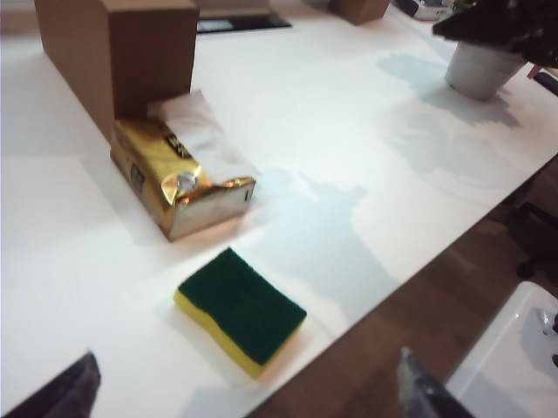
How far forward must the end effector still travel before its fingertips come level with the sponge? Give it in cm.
19.9 cm
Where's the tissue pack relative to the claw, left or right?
left
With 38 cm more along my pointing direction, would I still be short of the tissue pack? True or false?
false
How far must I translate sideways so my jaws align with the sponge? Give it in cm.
left by 3.3 cm
